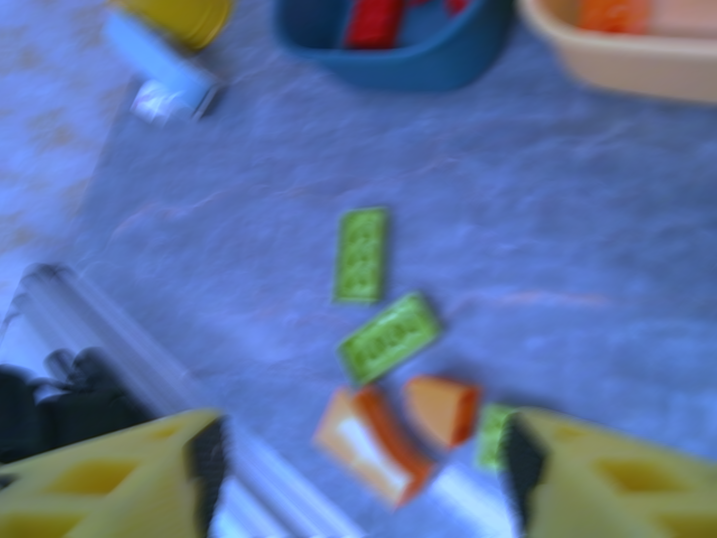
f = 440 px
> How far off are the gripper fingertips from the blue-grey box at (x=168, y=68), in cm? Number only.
41.5
